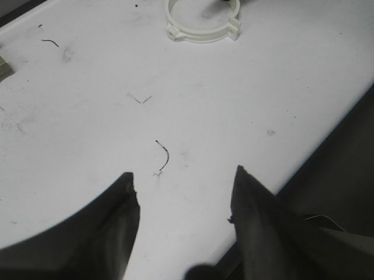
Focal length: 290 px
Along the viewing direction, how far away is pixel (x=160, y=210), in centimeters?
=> About 33 cm
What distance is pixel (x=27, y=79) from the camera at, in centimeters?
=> About 43 cm
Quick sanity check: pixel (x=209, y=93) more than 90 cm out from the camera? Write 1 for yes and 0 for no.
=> 0
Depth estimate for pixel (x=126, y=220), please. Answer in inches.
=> About 4 in
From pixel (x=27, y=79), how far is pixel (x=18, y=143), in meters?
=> About 0.11 m
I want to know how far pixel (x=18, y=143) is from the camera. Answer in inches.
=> About 15 in
